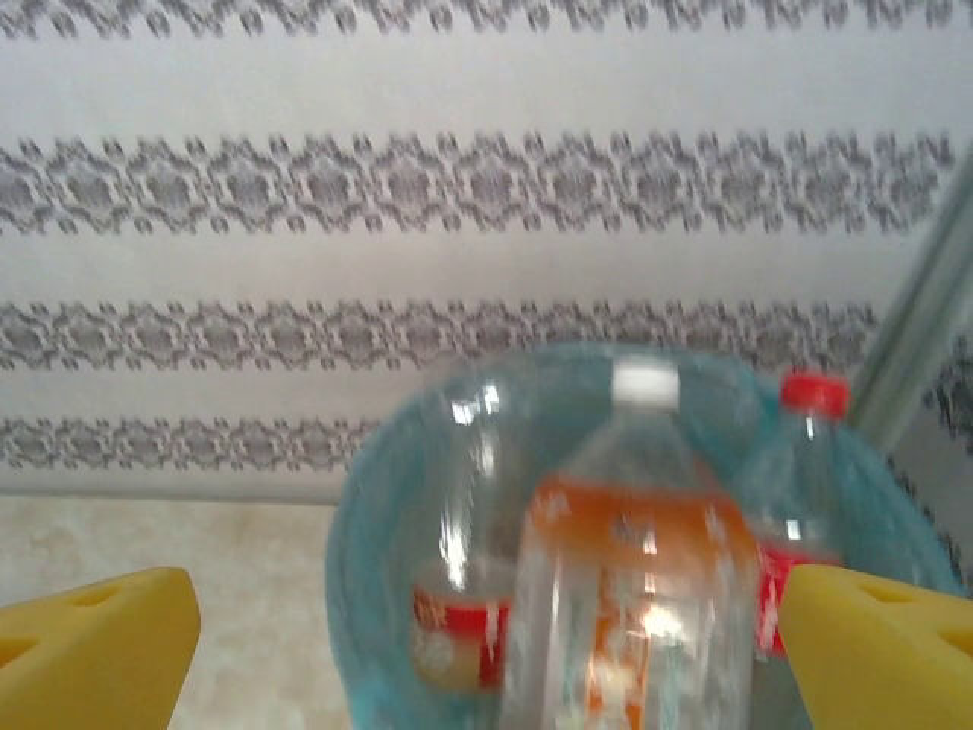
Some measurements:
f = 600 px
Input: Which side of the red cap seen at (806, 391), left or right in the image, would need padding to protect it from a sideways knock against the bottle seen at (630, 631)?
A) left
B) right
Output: A)
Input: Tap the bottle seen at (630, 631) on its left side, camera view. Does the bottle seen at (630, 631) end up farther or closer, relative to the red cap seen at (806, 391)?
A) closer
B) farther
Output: A)
